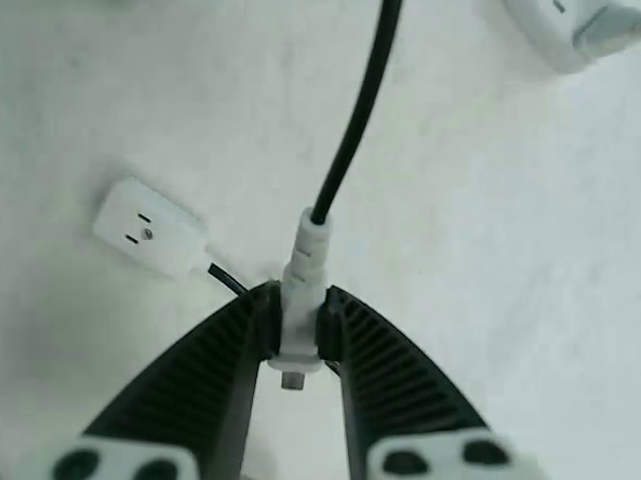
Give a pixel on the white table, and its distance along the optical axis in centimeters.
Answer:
(486, 252), 25.2 centimeters

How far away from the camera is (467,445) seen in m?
0.078

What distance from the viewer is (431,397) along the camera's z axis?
0.091m

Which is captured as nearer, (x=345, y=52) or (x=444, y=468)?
(x=444, y=468)

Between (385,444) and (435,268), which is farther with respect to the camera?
(435,268)

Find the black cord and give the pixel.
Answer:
(362, 101)

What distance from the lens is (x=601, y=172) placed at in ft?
0.803

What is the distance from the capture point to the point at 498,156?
24.2cm

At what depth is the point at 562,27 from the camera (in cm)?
22.7

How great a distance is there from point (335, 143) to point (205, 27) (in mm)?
79

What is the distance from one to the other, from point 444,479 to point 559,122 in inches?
8.50

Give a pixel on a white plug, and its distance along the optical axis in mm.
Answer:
(305, 252), 122 mm

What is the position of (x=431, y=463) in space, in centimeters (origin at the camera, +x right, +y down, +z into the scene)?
(1.7, 3.4, 7.4)

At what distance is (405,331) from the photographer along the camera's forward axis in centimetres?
25.9

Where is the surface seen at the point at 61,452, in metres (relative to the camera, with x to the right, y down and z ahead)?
(-0.040, 0.032, 0.075)

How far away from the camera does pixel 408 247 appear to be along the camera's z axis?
25.1cm

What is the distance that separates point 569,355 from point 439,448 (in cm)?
22.2

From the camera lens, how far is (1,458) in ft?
0.872

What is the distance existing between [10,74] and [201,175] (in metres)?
0.097

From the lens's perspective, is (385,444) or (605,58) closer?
(385,444)
